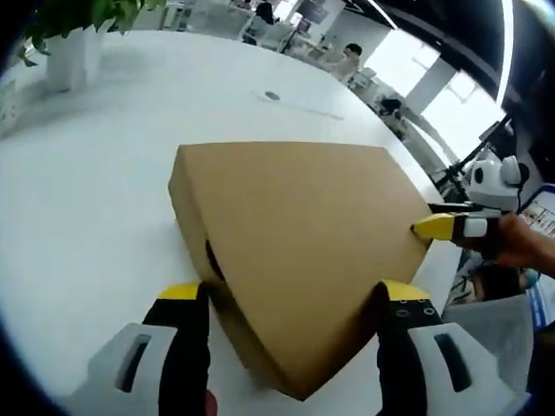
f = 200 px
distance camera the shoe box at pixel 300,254 Around 10.9 centimetres
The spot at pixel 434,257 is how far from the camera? Around 35.9 centimetres
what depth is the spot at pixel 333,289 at Around 10.5 centimetres
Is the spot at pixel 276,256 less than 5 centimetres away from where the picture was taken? No
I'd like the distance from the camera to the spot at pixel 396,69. Around 373.3 centimetres
